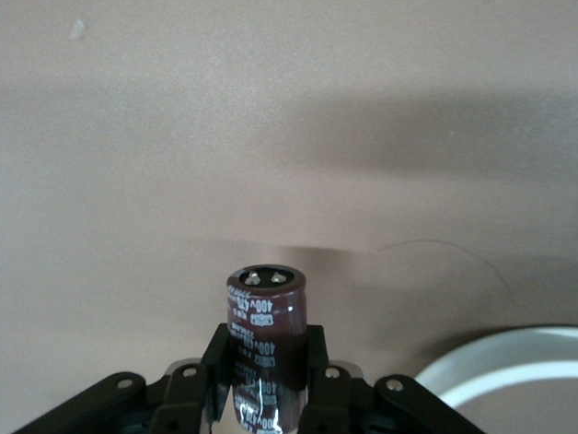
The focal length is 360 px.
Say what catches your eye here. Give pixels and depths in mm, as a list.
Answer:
- dark brown capacitor (262,306): 126 mm
- bracket (510,361): 150 mm

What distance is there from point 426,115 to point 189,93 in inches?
4.20

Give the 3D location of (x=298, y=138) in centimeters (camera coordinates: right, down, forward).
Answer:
(0.4, -3.5, 16.2)

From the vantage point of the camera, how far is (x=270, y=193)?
0.172m

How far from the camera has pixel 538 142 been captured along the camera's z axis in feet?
0.471

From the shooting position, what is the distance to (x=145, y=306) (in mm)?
204

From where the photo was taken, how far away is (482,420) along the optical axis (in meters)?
0.181

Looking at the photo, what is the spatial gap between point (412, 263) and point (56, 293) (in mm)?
206

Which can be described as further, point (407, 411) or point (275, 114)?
point (275, 114)

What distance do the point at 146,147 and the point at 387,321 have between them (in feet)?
0.485

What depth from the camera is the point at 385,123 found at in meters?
0.153

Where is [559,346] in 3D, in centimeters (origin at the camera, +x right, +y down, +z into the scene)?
(11.7, 5.6, 15.2)

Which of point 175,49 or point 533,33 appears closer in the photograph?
point 533,33

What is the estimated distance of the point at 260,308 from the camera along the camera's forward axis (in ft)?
0.414

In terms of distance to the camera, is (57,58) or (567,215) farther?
(57,58)

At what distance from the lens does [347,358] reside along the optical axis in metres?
0.187

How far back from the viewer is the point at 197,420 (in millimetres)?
87
